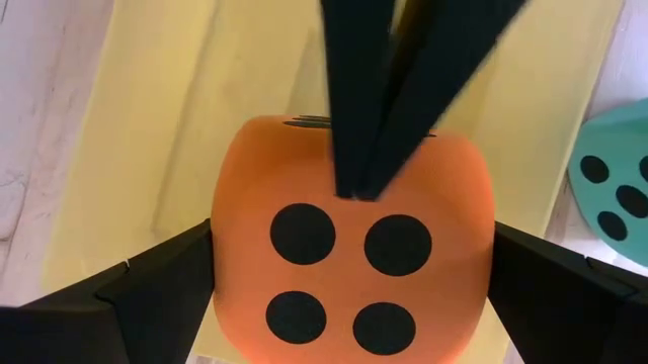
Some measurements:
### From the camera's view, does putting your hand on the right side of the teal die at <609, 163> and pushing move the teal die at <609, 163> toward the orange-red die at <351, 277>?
yes

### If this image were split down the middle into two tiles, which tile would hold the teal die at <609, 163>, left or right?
right

